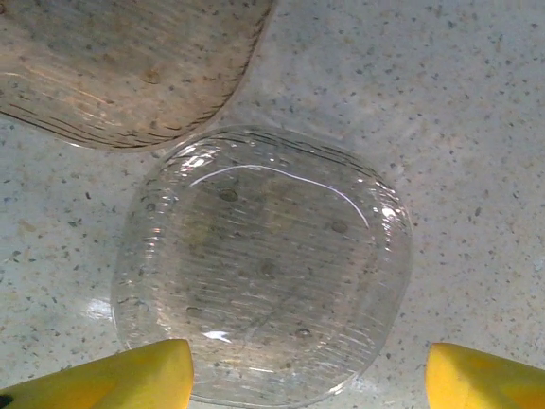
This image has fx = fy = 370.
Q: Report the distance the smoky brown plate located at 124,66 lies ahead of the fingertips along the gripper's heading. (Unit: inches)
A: 4.3 in
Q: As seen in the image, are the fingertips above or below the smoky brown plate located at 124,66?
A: Below
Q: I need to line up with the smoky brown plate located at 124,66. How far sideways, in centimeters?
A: Left by 8.4 cm
